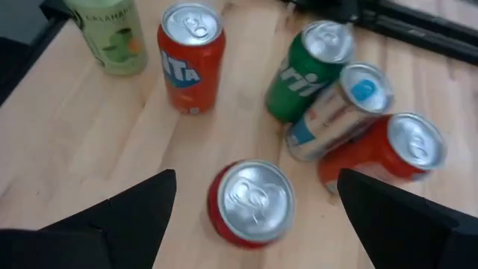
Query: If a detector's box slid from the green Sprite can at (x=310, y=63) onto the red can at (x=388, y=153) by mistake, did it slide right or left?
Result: right
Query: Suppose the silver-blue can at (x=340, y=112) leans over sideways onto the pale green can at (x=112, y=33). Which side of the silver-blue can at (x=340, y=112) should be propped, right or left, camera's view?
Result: left
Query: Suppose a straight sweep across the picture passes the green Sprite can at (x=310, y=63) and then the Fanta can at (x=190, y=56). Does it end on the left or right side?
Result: left
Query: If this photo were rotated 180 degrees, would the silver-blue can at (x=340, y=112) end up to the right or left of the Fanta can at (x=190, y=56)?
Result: left
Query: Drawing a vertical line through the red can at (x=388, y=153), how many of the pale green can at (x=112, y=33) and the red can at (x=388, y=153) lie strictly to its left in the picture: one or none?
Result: one
